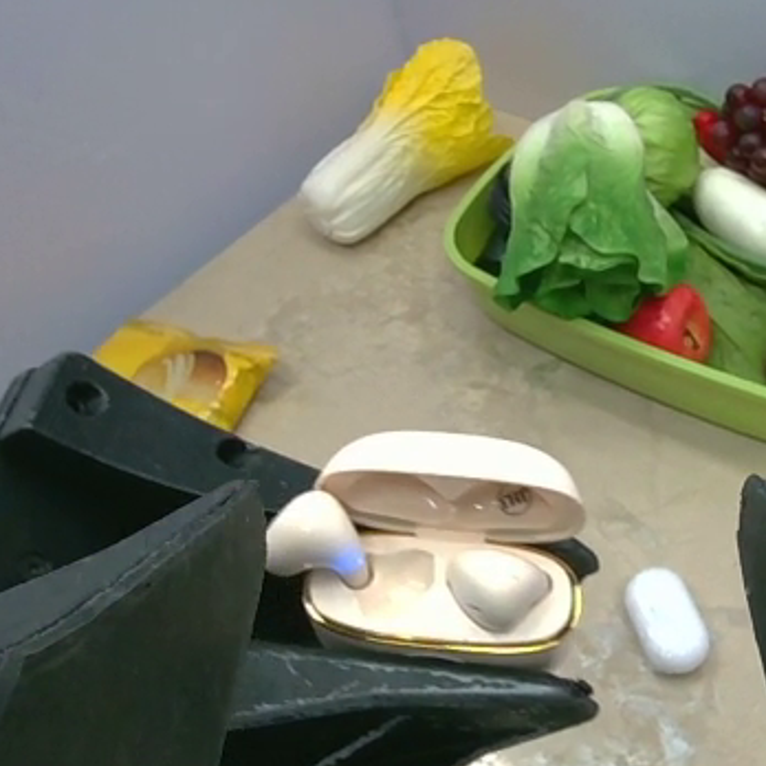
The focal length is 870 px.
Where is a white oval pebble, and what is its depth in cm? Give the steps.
Location: (661, 610)
Opposite edges: (645, 570), (688, 671)
Apparent size = sqrt((688 - 645)**2 + (671 - 570)**2) = 110 px
Physical size ~ 6.4 cm
Distance = focal length * physical size / apparent size = 870 * 6.4 / 110 = 50.6 cm
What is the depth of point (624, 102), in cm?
66.9
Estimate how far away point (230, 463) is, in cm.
18.9
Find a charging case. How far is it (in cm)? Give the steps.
Location: (428, 496)
Opposite edges: (436, 655), (460, 434)
Apparent size = sqrt((460 - 436)**2 + (655 - 434)**2) = 222 px
Physical size ~ 4.2 cm
Distance = focal length * physical size / apparent size = 870 * 4.2 / 222 = 16.5 cm
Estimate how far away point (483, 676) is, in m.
0.163
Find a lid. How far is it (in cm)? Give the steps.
Location: (496, 489)
Opposite edges: (323, 472), (577, 496)
Apparent size = sqrt((577 - 323)**2 + (496 - 472)**2) = 255 px
Physical size ~ 5.0 cm
Distance = focal length * physical size / apparent size = 870 * 5.0 / 255 = 17.1 cm
